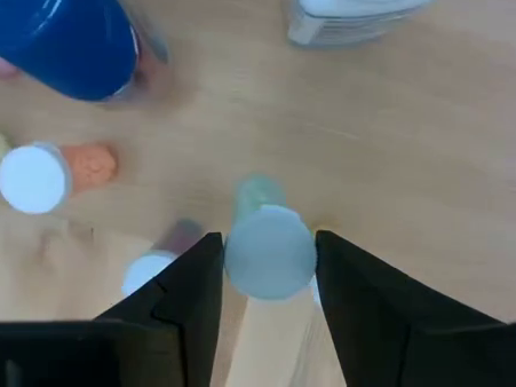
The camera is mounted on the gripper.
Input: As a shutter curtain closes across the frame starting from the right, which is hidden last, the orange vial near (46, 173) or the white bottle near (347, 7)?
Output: the orange vial
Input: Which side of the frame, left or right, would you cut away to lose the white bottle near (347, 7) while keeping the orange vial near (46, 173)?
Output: right
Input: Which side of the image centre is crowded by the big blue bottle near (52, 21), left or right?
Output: left
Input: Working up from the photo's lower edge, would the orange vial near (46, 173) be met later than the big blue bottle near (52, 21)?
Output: no
